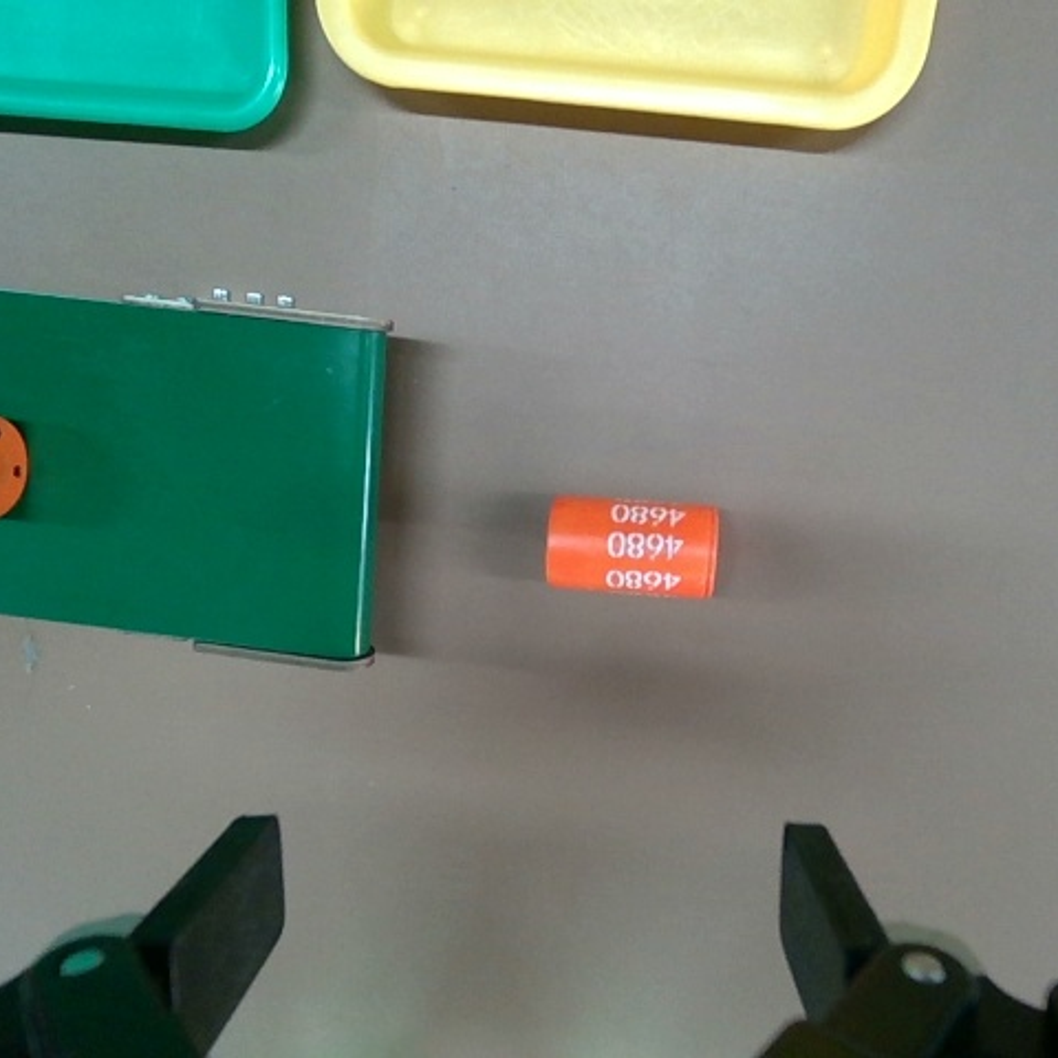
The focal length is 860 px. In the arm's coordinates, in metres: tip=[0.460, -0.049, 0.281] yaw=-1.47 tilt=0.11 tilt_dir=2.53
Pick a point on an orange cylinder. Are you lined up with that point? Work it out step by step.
Orange cylinder: at (635, 549)
Where the gripper would land: (603, 562)
Gap right in the image ~ 0.015 m
Gap up in the image ~ 0.006 m
Image right, in the arm's axes = (cos(yaw), sin(yaw)) = (cos(-1.47), sin(-1.47)) = (0.101, -0.995)
Image up, in the arm's axes = (-sin(yaw), cos(yaw)) = (0.995, 0.101)
Move = gap right * image right + gap up * image up = 0.015 * (0.101, -0.995) + 0.006 * (0.995, 0.101) = (0.007, -0.014) m
Goal = tip + move = (0.460, -0.049) + (0.007, -0.014) = (0.467, -0.063) m
Length of the move = sqrt(0.007**2 + (-0.014)**2) = 0.016 m
Lined up (within 0.02 m)? 0.016 < 0.02, so yes
